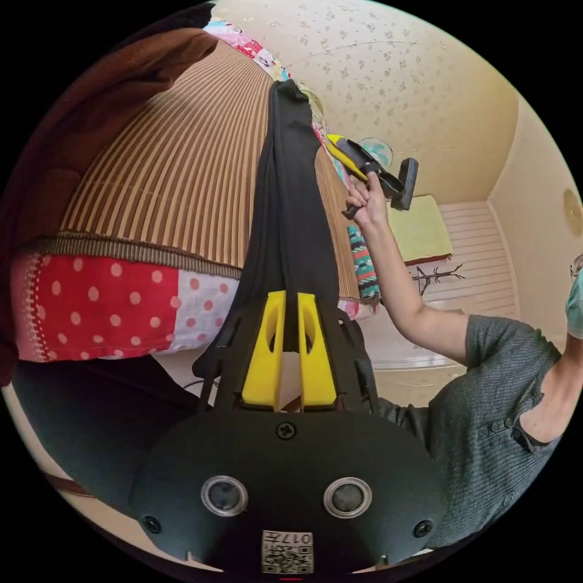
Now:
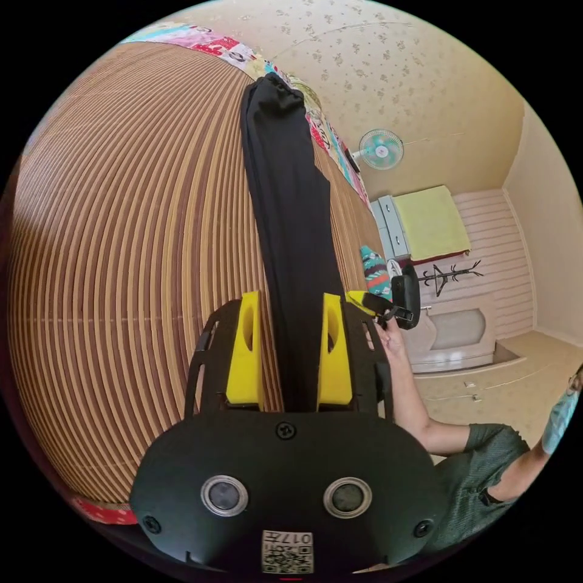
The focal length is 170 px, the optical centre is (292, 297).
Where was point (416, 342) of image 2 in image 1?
[399, 340]
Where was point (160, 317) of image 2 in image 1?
[242, 179]
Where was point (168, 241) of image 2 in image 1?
[247, 153]
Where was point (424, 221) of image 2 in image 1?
[410, 226]
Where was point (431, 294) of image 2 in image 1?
[414, 295]
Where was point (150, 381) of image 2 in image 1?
[230, 200]
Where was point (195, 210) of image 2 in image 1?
[258, 148]
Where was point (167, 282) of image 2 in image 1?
[246, 168]
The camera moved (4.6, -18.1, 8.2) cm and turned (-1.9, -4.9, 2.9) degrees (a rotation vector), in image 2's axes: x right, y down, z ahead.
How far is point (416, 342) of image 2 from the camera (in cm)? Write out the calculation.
Match in image 1: (399, 340)
Lens distortion: too large to triangulate
Depth by eye ≈ 232.1 cm
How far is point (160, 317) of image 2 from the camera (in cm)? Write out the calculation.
Match in image 1: (242, 179)
Lens distortion: too large to triangulate
Depth by eye ≈ 11.3 cm
